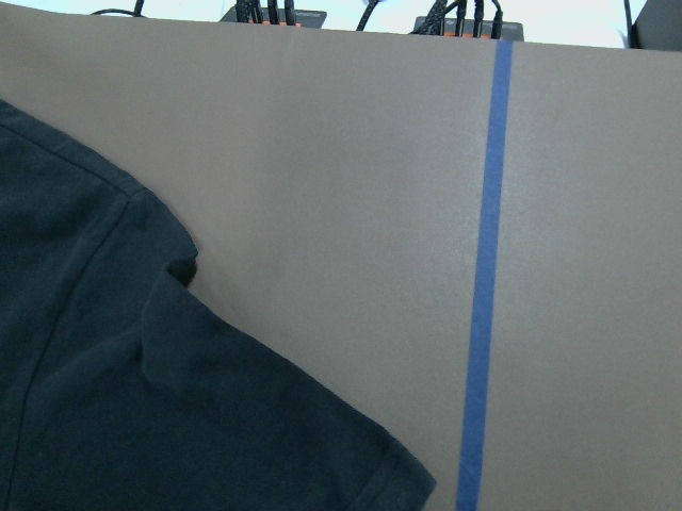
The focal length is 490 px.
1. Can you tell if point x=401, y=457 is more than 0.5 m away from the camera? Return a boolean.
False
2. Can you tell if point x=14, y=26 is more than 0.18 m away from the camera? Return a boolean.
True
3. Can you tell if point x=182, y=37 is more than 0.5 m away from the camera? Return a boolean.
False
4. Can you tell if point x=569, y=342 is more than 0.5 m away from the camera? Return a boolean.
False
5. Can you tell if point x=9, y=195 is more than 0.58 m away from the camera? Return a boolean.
False
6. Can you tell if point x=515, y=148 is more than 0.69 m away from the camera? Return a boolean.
False
